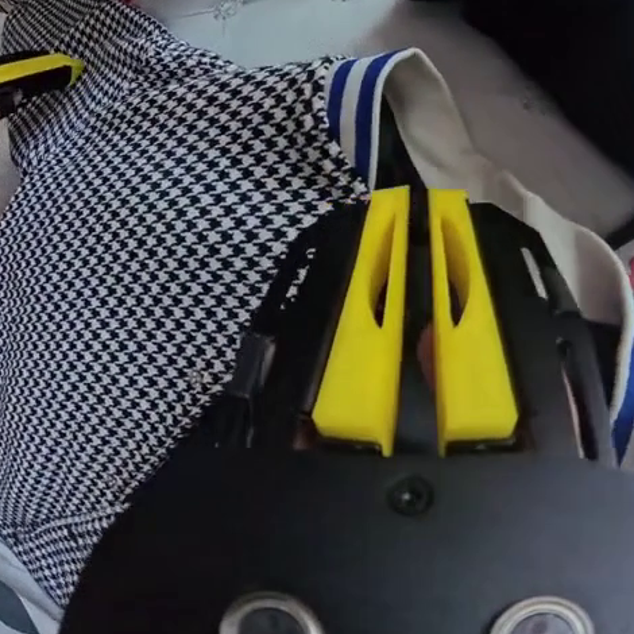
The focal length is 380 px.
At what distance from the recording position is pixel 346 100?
174mm

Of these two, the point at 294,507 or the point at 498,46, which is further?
the point at 498,46

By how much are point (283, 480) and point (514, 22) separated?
25.6cm

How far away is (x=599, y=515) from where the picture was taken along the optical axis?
43 mm

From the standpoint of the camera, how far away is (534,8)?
0.14 m

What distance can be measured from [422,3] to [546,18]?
11.7 centimetres

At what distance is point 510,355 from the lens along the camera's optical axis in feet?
0.23

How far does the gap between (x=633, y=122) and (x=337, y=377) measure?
8.23 inches

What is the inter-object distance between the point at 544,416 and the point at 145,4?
45.5 centimetres

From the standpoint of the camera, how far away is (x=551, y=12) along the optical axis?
133mm

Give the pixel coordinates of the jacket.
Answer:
(150, 215)

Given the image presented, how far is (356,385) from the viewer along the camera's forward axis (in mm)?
72

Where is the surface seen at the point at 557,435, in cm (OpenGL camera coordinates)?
(4.0, -2.3, -5.7)

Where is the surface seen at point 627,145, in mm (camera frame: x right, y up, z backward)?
(178, 88, -153)

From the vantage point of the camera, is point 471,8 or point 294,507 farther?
point 471,8

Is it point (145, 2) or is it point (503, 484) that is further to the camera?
point (145, 2)

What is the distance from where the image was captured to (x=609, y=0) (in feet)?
0.34

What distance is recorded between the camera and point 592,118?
6.42 inches
